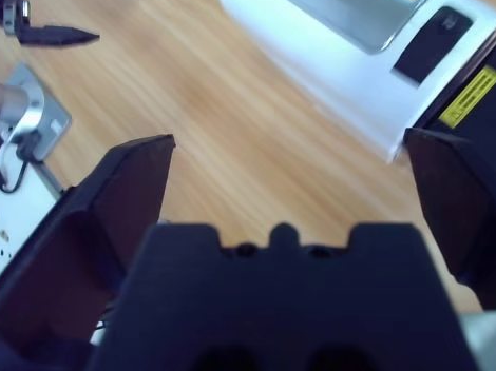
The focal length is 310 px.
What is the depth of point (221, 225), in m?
0.45
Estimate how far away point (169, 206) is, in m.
0.47
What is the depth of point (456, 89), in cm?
22.2
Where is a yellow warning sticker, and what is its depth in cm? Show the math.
Position in the image: (489, 77)
Edges: (445, 124), (495, 69)
Span in the image = √((495 − 445)² + (124 − 69)²) = 74 px
Real span ≈ 5.0 cm
Depth = focal length × real span ÷ span in the image = 310 × 5.0 ÷ 74 = 20.9 cm
